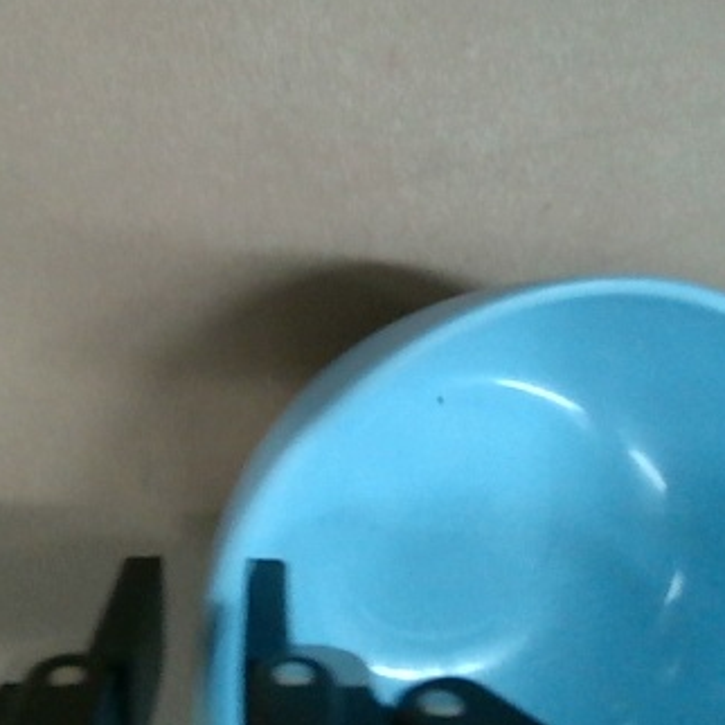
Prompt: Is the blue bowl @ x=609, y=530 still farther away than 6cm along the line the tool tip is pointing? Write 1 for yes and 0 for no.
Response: 0

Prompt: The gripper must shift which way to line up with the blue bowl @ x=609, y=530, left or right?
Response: The blue bowl @ x=609, y=530? right.

